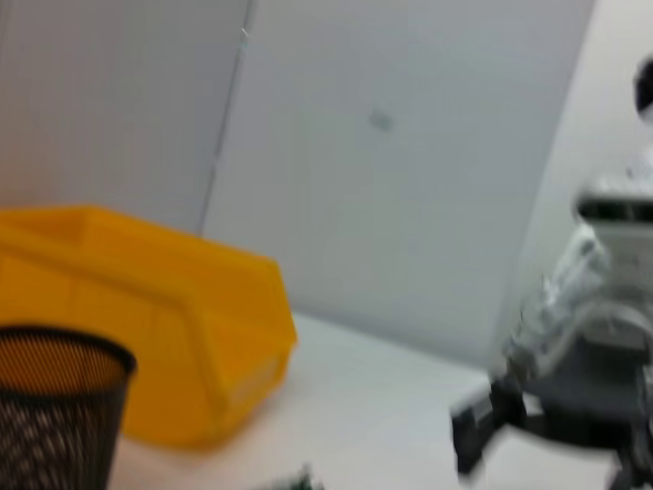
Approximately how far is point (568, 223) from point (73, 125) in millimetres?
1970

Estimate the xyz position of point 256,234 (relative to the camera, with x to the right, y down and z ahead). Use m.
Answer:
(-0.089, -0.013, 0.863)

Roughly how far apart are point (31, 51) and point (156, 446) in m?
0.303

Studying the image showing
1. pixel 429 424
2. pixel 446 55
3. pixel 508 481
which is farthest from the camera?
pixel 446 55

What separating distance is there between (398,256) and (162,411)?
17.29 inches

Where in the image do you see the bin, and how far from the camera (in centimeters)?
(171,327), 43.1 centimeters

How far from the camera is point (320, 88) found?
2.691 ft

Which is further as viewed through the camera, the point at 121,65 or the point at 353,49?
the point at 353,49

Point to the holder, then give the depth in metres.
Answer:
[44,427], 0.283 metres

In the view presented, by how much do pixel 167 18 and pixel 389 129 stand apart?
0.284m

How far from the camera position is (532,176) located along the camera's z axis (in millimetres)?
781

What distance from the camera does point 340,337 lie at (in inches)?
30.84

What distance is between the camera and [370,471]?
49.0 cm

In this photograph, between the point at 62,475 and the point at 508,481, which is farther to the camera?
the point at 508,481

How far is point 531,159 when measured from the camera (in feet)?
2.553

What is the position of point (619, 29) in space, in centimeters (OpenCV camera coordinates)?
(91.4, -67.5, 212.3)

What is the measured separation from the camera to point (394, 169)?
2.668 ft

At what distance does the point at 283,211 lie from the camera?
0.851 m

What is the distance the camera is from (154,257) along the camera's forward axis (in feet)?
1.872
